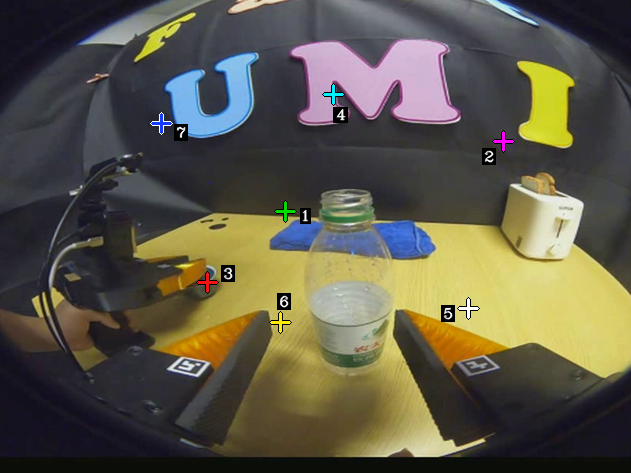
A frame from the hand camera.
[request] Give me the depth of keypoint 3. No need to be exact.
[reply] About 349 mm.
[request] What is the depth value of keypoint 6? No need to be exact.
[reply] Looks like 306 mm.
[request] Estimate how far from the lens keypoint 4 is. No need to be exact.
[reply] 480 mm from the camera.
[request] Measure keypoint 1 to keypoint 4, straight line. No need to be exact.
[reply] Roughly 398 mm.
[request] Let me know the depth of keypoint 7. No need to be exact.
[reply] I'd estimate 619 mm.
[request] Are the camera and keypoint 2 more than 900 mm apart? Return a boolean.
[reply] false
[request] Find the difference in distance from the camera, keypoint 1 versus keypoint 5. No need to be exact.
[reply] Keypoint 1 is 438 mm farther back.
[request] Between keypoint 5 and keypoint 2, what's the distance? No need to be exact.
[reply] About 456 mm apart.
